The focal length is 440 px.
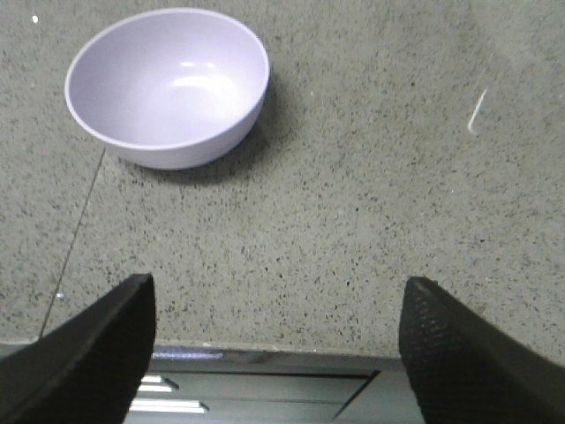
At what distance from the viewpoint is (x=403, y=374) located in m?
0.32

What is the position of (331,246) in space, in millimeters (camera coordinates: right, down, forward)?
(32, 31, 286)

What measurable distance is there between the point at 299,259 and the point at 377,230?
0.183 ft

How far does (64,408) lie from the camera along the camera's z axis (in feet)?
0.23

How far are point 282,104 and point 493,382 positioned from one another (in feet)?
0.99

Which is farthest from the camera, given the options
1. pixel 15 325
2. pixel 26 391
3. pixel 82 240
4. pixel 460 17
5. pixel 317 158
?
pixel 460 17

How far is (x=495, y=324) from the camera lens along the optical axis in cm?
25.8

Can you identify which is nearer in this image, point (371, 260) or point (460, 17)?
point (371, 260)

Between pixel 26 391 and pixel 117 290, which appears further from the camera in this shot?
pixel 117 290

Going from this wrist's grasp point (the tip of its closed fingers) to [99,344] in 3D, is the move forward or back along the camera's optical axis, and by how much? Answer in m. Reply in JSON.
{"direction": "back", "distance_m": 0.036}

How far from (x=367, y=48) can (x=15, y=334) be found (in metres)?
0.34

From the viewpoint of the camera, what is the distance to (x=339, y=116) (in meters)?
0.35

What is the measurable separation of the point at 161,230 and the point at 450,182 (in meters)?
0.20

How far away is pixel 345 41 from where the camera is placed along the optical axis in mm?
394

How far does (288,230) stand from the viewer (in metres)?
0.29

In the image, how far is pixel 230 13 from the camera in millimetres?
417

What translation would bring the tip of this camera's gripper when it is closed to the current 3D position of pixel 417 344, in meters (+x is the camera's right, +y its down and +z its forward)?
(0.033, 0.006, -0.011)

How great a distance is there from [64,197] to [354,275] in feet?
0.68

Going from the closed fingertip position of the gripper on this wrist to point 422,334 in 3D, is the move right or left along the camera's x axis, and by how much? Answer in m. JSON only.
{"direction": "right", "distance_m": 0.033}

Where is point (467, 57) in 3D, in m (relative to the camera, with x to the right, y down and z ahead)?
(0.159, -0.120, 0.379)

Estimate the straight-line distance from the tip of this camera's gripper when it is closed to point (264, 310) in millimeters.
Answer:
149

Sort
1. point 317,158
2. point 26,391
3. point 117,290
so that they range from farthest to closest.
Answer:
point 317,158 → point 117,290 → point 26,391

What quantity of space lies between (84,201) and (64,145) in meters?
0.06

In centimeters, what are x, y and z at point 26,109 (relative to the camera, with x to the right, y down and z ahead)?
(-20.6, -7.2, 35.7)

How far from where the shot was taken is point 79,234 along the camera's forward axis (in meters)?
0.29

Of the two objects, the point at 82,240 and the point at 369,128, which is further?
the point at 369,128

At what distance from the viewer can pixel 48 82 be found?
37.2 cm
